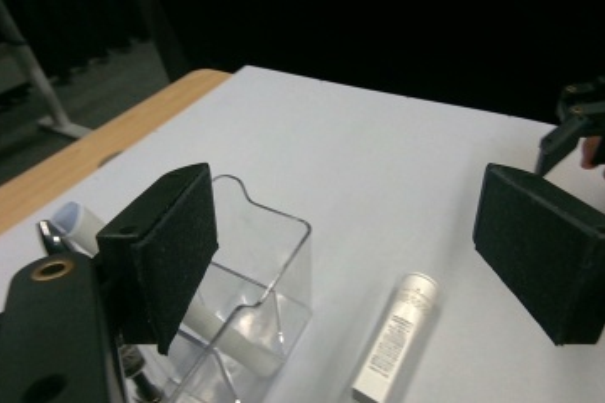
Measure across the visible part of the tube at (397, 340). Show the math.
True span ≈ 2.3 cm
Edges: (376, 331), (411, 347)
Span in pixels = √((411 - 376)² + (347 - 331)²) = 38 px
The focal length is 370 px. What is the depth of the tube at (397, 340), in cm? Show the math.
Distance = focal length · true span / span in pixels = 370 · 2.3 / 38 = 22.4 cm
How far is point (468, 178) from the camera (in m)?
0.359
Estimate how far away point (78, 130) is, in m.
1.541
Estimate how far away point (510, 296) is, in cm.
26.5
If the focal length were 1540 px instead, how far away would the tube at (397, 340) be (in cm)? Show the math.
Distance = focal length · true span / span in pixels = 1540 · 2.3 / 38 = 93.2 cm
